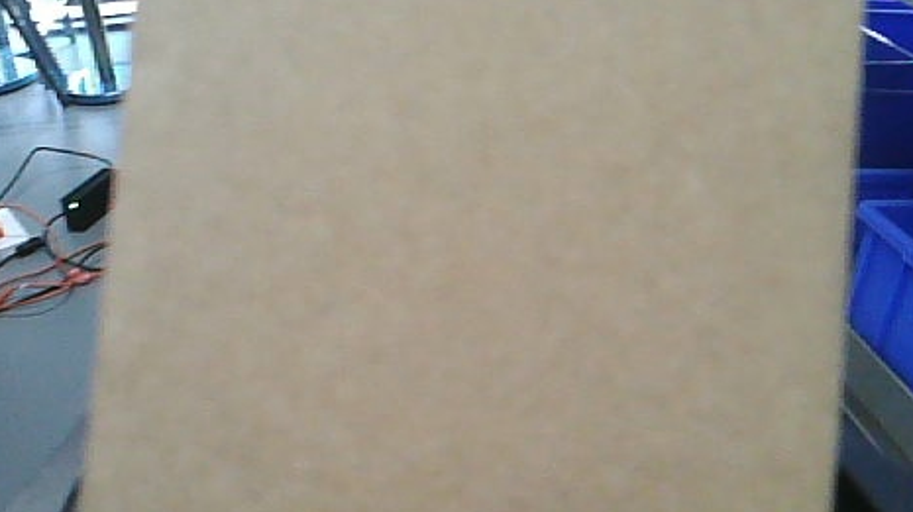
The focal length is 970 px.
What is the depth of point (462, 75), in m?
0.06
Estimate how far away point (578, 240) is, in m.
0.07
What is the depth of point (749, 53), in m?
0.07
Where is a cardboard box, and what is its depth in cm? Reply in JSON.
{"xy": [478, 210], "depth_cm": 6.5}
